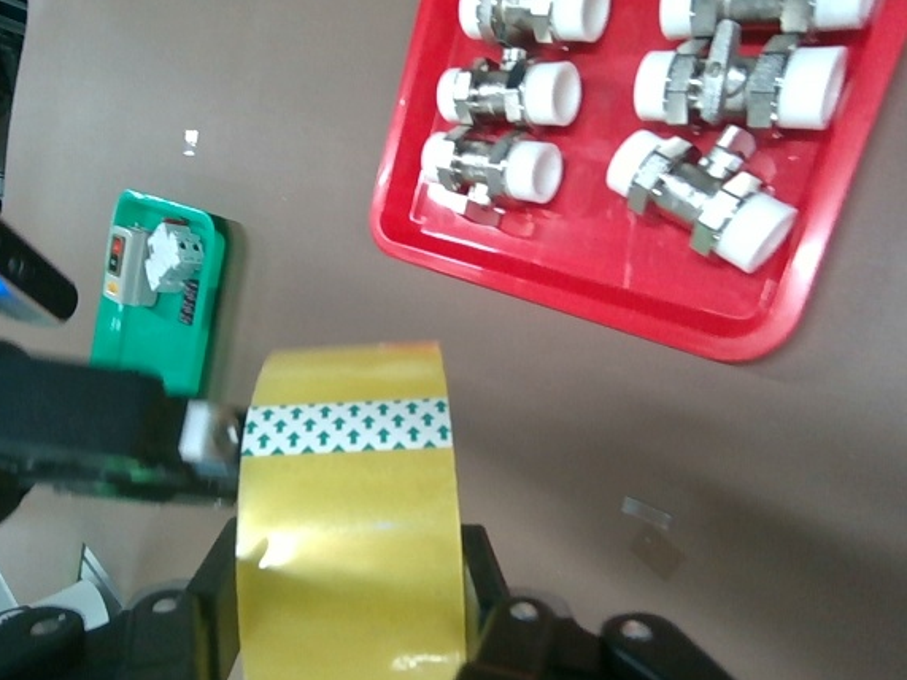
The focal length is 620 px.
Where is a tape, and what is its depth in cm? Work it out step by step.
Position in the image: (351, 591)
Edges: (238, 534), (459, 525)
Size in the image = √((459 − 238)² + (534 − 525)²) = 221 px
Real size ≈ 4.8 cm
Depth = focal length × real size ÷ size in the image = 620 × 4.8 ÷ 221 = 13.5 cm
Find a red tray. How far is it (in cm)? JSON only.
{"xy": [577, 256], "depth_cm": 43.2}
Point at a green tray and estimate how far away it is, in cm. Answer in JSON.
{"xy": [150, 340], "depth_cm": 81.3}
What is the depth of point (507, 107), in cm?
42.5
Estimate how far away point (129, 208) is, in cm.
82.8
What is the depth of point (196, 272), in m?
0.720
